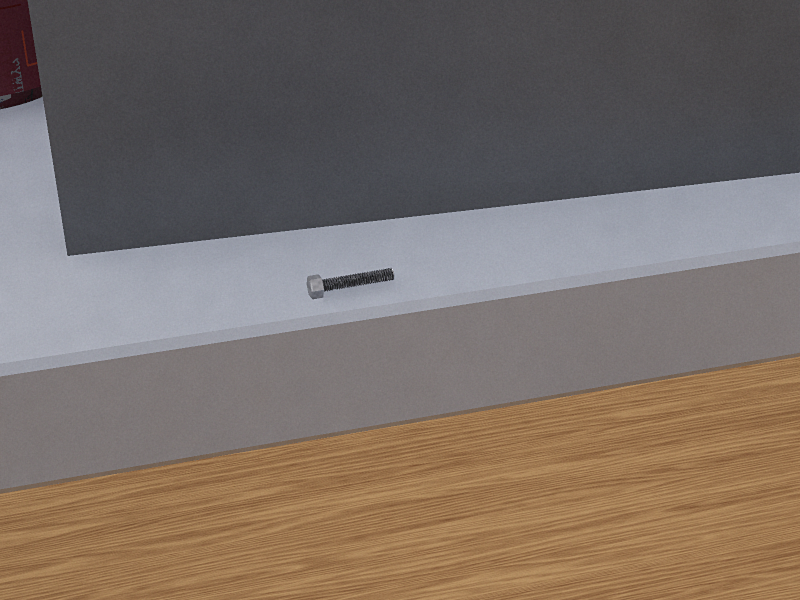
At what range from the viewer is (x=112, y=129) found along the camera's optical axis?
13.92 inches

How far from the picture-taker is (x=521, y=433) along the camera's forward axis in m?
1.696

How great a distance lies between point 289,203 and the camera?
0.368 meters

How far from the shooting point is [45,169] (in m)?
0.443

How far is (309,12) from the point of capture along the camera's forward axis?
35.2 centimetres

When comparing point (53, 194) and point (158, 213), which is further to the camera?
point (53, 194)

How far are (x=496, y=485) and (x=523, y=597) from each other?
225 mm

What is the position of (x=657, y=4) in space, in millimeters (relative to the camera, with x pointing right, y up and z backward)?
(65, 75, -366)

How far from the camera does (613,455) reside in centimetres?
162.9

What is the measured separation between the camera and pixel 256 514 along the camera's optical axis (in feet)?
5.106

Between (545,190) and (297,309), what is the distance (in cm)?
9.1

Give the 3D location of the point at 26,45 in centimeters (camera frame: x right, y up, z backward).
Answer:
(-13.5, 9.2, -52.3)

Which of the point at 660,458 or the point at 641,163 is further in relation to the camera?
the point at 660,458

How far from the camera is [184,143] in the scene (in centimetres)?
35.8

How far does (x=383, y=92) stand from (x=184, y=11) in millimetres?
53

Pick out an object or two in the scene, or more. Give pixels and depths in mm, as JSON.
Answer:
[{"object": "bolt", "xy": [346, 281], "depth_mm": 323}]

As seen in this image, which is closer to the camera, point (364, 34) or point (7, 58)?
point (364, 34)

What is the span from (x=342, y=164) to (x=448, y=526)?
46.16 inches
